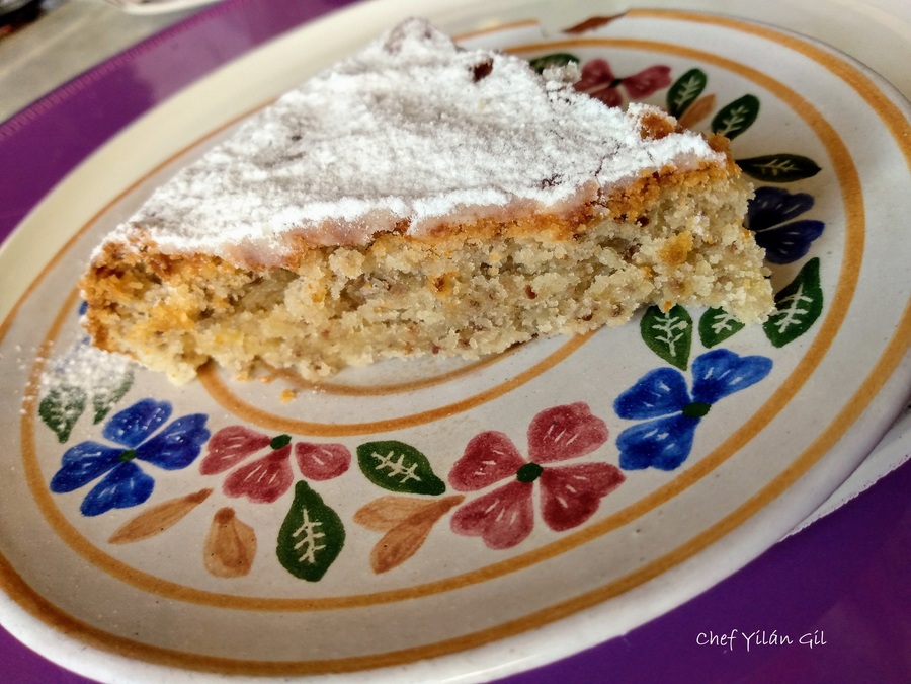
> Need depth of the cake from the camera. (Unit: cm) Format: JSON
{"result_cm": 18.0}
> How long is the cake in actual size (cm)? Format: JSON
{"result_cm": 11.5}
